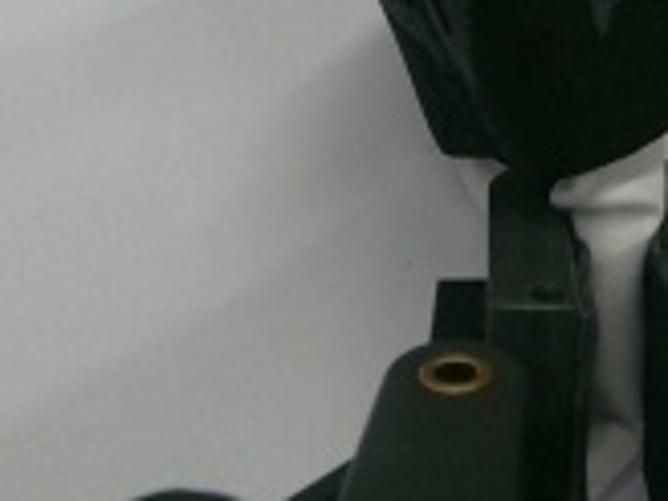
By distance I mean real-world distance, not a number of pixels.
how far is it pixel (315,340) to pixel (393,103)
Answer:
0.036 m
Can you measure pixel (107,42) to pixel (197,315)?
Answer:
0.046 m
So how far away from us is pixel (393,103) in this picture?
Answer:
0.125 m
So how far is pixel (299,217) from pixel (46,112)?
Answer:
0.039 m
How far does the camera sit from pixel (107,42)?
Answer:
0.134 m
What's the range from the camera to pixel (197,315)?
Answer:
0.115 m
